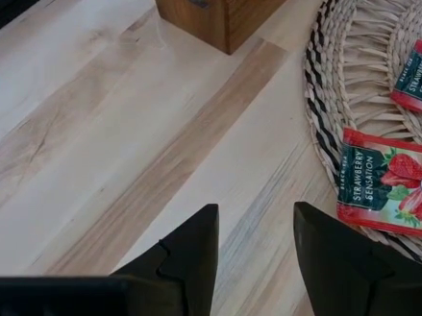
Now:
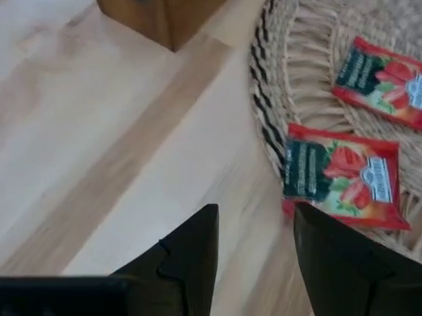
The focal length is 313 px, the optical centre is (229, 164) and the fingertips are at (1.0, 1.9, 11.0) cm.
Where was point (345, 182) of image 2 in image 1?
[404, 192]
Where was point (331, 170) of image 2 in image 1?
[389, 178]
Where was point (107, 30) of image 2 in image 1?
[165, 34]
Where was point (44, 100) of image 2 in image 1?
[107, 99]
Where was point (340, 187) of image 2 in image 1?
[399, 196]
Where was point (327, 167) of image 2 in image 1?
[384, 175]
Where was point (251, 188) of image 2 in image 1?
[305, 193]
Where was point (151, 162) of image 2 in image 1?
[204, 162]
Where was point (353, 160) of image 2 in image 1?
[413, 169]
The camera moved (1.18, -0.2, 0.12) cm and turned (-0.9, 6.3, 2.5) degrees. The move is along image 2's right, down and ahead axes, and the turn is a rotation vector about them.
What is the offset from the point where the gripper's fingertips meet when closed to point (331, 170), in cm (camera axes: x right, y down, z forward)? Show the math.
In image 1: (389, 178)
Lens distortion: small, but the shift is too small to rely on once the turn is undone
Depth ≈ 19.3 cm
Right of the camera = (x - centre x) * depth / focal length = (331 - 229) * 19.3 / 313 = 6.3 cm
Down from the camera = (y - centre y) * depth / focal length = (170 - 164) * 19.3 / 313 = 0.4 cm
Offset = (right, down, depth) - fingertips = (6.3, 0.4, 19.3) - (1.0, 1.9, 11.0) = (5.3, -1.5, 8.3) cm
Would closing now pinch that exact spot? no
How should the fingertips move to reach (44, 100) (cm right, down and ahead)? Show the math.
In image 1: (107, 99)
Lens distortion: small
Without the rotation = (107, 99) rotated by (0.9, -6.3, -2.5) degrees = (62, 97)
Disparity in x = 62 - 44 = 18 px
Pixels from centre = 62 - 229 = -167 px
Depth = (focal length * move right - pixels from centre * move ahead) / disparity = (313 * 1.18 - (-167) * 0.12) / 18 = (369.34 - (-20.04)) / 18 = 389.38 / 18 = 21.6 cm
Right of the camera ≈ -12.9 cm
Down from the camera ≈ -4.5 cm
Offset = (right, down, depth) - fingertips = (-12.9, -4.5, 21.6) - (1.0, 1.9, 11.0) = (-13.9, -6.4, 10.6) cm
Would closing now pinch that exact spot? no
